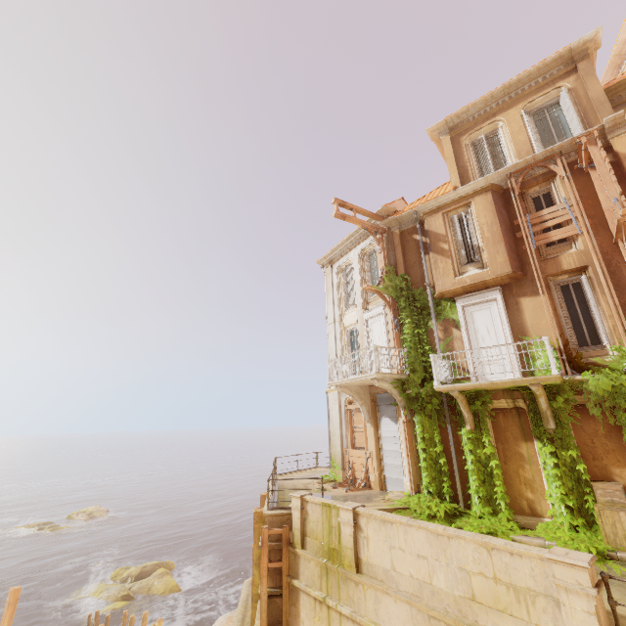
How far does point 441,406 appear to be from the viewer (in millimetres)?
12234

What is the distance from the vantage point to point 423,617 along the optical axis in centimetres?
686

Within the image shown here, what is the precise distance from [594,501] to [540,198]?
34.7 ft

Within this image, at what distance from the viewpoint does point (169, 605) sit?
69.4ft

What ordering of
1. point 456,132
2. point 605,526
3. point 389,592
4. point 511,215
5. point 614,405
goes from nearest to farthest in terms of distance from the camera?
point 389,592 < point 605,526 < point 614,405 < point 511,215 < point 456,132

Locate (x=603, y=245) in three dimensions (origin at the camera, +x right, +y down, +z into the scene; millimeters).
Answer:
(9696, -2233, 10430)

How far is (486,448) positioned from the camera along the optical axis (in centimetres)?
1082

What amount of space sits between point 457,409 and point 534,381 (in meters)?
3.18

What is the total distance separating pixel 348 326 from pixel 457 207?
8.07m

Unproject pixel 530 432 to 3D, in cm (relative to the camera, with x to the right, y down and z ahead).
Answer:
(728, 401, 1047)

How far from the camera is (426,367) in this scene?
511 inches

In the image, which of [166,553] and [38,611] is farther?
[166,553]

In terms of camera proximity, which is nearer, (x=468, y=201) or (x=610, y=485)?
(x=610, y=485)

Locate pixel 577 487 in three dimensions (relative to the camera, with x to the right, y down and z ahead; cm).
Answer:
(778, 513, 920)

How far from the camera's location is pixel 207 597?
22938mm

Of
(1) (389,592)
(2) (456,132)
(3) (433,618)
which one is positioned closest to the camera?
(3) (433,618)

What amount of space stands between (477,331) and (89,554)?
4204cm

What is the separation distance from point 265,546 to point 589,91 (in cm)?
1978

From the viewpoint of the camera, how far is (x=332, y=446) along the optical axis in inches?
669

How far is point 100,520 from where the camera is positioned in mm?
40188

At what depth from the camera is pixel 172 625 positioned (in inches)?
779

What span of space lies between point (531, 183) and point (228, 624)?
932 inches

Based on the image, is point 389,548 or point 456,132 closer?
point 389,548
